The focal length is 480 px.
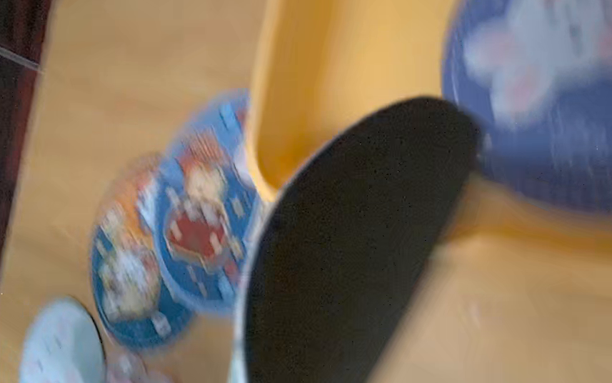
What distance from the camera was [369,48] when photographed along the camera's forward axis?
0.368 meters

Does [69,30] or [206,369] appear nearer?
[206,369]

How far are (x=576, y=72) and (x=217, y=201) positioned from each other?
25.9cm

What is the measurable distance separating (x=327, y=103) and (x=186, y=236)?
0.546ft

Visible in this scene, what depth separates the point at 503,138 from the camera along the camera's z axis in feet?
1.009

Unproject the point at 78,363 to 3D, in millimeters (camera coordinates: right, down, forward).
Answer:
(-247, 173, 472)

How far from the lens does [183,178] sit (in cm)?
44.3

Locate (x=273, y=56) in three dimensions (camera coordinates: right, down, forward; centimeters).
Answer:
(-2.4, -8.0, 32.8)

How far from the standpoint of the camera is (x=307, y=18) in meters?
0.347

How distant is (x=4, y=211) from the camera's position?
0.664m

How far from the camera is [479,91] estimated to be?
32.1cm

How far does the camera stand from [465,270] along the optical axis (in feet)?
0.994

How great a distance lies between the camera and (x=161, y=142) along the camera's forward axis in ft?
1.555

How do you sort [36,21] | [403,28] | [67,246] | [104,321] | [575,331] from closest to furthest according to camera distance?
[575,331] → [403,28] → [104,321] → [67,246] → [36,21]

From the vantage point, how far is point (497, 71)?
1.047 feet

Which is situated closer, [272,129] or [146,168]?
[272,129]

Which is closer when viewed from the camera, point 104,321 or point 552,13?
point 552,13

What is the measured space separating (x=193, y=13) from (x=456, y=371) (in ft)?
1.255

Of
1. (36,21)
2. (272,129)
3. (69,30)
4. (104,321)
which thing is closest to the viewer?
(272,129)

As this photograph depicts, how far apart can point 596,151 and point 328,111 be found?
0.162m

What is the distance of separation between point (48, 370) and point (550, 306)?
1.648 feet

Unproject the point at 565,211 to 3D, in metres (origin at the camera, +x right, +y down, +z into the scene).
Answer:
(0.135, 0.013, 0.282)

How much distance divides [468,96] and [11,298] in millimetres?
577
